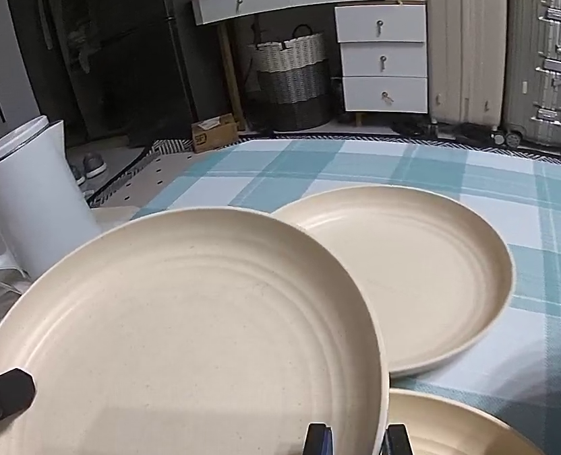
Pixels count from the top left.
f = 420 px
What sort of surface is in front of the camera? It's a surface covered with a blue and white checked cloth.
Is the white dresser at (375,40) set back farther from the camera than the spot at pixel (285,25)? Nope
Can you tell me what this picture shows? Round beige plates are seen up close over a checked cloth, with a white container to the left and drawers, a basket and luggage in the background.
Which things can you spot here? Beige plates, a white jug-like container, a basket, drawers and suitcases.
